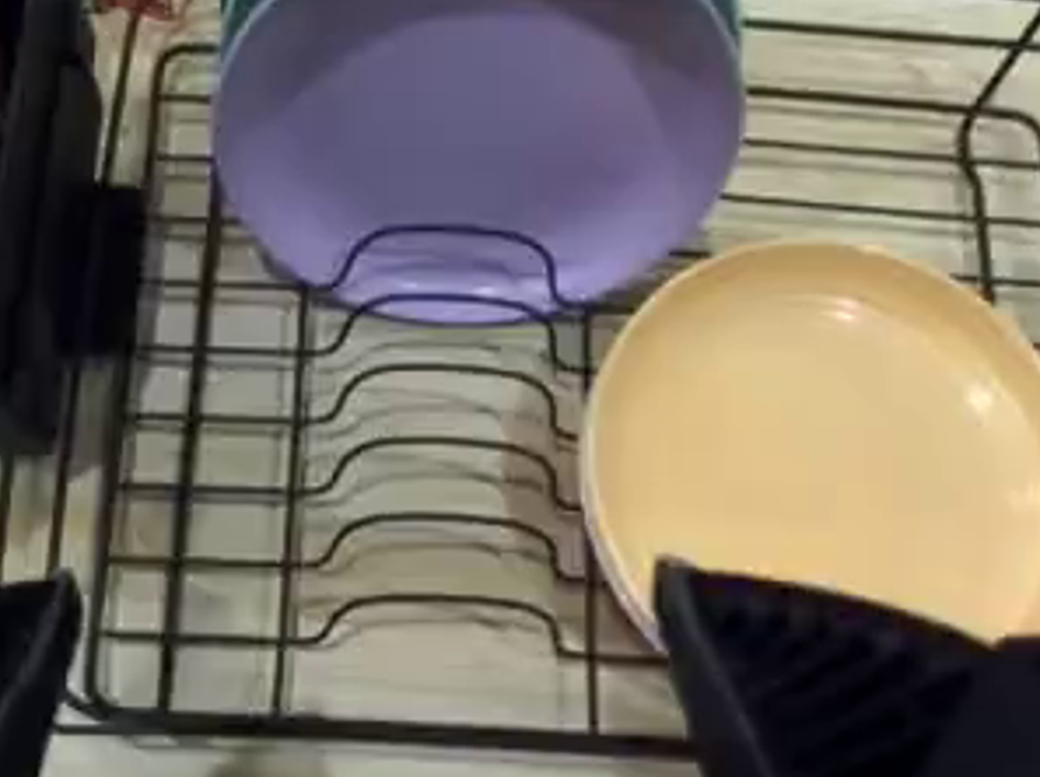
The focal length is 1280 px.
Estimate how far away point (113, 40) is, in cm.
53.7
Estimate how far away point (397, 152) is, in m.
0.45
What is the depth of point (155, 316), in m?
0.50
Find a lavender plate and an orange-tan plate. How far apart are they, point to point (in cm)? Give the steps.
Lavender plate: pixel (481, 110), depth ≈ 43.8 cm
Orange-tan plate: pixel (842, 442), depth ≈ 46.4 cm
Gap across the image ≈ 17.5 cm
Depth gap = 46.4 − 43.8 = 2.6 cm
Straight-line distance = √(gap across the image² + depth gap²) = √(17.5² + 2.6²) = 17.7 cm
